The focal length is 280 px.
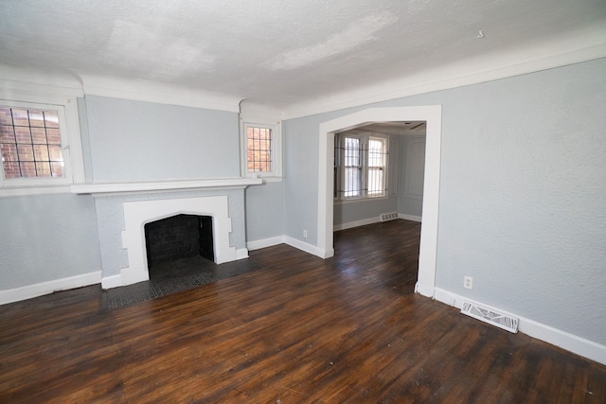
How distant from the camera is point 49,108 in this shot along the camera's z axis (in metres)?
3.11

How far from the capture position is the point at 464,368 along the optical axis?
82.0 inches

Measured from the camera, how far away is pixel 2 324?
2633mm

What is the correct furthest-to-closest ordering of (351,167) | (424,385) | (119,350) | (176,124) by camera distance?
(351,167)
(176,124)
(119,350)
(424,385)

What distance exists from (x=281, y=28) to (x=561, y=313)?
3200 mm

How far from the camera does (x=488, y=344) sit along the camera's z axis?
2344 millimetres

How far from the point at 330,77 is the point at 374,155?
4210mm

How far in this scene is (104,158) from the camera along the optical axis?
3.32m

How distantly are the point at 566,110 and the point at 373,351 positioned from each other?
2462mm

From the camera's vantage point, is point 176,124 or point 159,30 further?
point 176,124

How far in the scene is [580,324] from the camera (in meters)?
2.23

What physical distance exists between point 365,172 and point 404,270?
3.31m

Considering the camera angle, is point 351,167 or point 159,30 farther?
point 351,167

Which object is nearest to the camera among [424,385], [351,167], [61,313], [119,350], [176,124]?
[424,385]

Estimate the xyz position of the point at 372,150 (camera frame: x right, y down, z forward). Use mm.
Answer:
(1746, -1283, 6938)

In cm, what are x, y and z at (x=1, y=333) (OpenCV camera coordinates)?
(-274, 119, 251)

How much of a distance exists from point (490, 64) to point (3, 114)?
4887 millimetres

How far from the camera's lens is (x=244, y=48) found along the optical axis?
2.33m

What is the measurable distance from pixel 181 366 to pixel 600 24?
387 centimetres

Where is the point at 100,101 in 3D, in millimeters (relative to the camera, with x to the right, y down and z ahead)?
(-2372, -1178, 3244)

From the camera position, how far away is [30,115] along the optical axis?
3.06m

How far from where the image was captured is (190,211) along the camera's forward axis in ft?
12.7

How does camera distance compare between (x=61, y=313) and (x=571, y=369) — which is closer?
(x=571, y=369)
